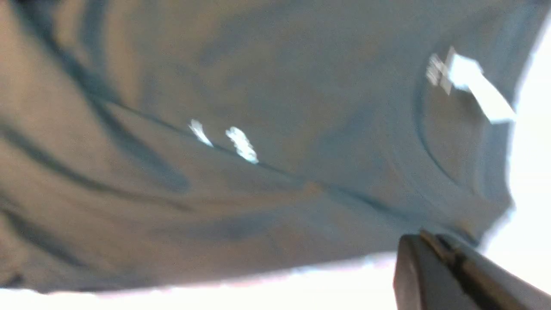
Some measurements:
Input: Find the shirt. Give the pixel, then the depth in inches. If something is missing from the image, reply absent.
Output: 258,86, 11 inches
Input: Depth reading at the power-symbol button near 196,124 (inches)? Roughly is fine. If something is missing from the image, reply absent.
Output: absent
